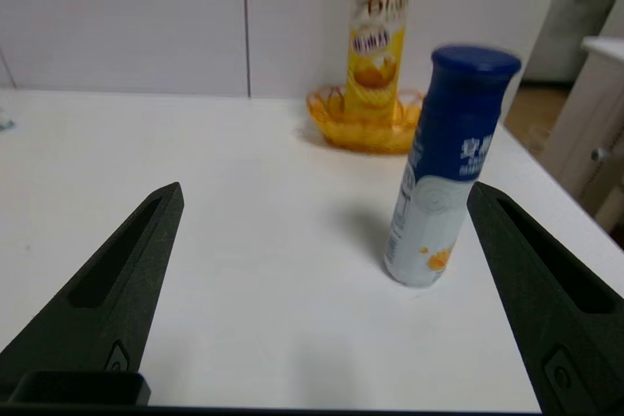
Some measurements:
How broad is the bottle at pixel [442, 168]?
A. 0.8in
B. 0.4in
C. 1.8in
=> C.
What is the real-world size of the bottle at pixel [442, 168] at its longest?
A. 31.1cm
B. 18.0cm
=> B.
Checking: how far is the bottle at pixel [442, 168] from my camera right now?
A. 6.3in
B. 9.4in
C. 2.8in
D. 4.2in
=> B.
